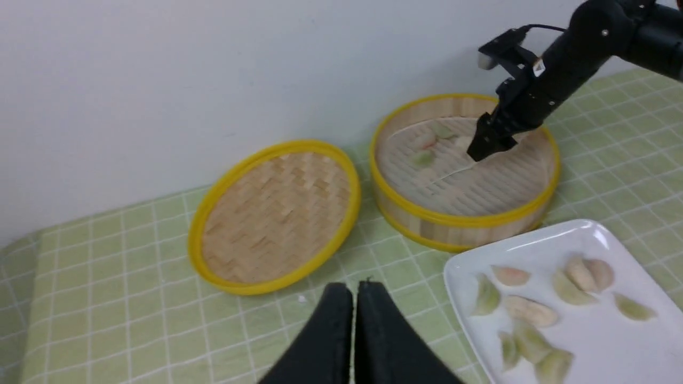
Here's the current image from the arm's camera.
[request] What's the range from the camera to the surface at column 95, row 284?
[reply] It's about 66.3 centimeters away.
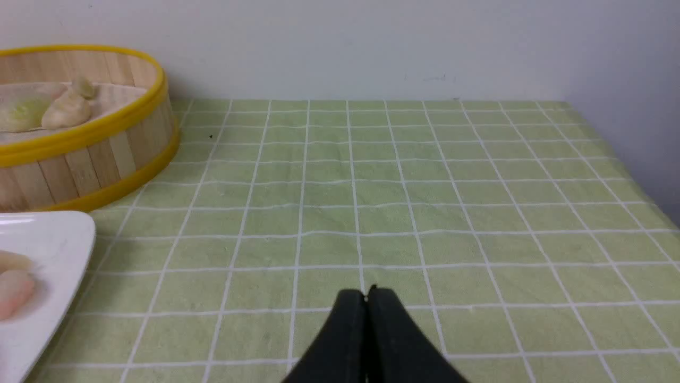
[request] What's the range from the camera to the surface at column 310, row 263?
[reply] It's about 35.7 centimeters away.
